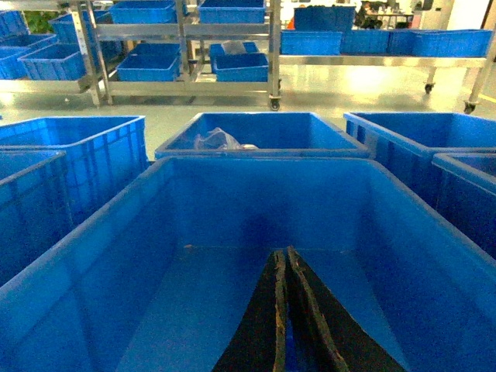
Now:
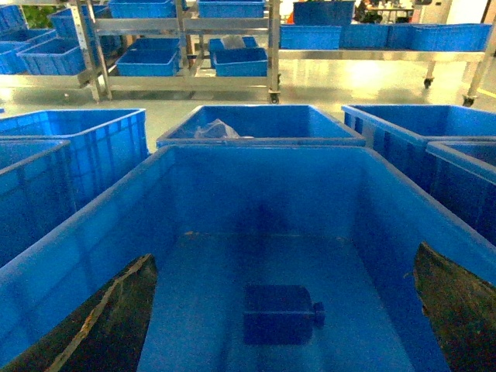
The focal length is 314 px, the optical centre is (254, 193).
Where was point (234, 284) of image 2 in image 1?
[234, 302]
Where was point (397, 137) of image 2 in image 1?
[401, 148]
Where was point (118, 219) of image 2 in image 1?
[112, 239]
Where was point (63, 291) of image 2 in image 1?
[52, 322]
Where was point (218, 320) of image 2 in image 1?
[217, 342]
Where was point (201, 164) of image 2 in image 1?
[200, 176]
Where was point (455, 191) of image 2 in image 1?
[462, 205]
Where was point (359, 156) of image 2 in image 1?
[363, 168]
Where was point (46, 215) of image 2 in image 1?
[41, 229]
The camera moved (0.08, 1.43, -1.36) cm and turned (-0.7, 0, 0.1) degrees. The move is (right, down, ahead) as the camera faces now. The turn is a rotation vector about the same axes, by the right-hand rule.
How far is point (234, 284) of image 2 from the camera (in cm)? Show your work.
Match in image 1: (234, 302)
Lens distortion: small
Without the rotation = (234, 302) rotated by (0.7, 0, -0.1) degrees = (234, 298)
Shift in y = 298 − 284 = 14 px
Pixels from centre = 298 − 193 = 105 px
Depth = (focal length × move down − pixels from centre × move ahead) / shift = (314 × 1.43 − 105 × (-1.36)) / 14 = (449.02 − (-142.8)) / 14 = 591.82 / 14 = 42.3 cm
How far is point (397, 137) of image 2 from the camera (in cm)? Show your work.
Match in image 1: (401, 148)
Lens distortion: small
Without the rotation = (401, 148) rotated by (0.7, 0, -0.1) degrees = (401, 144)
Shift in y = 144 − 137 = 7 px, too small to triangulate
Depth by eye ≈ 58.6 cm
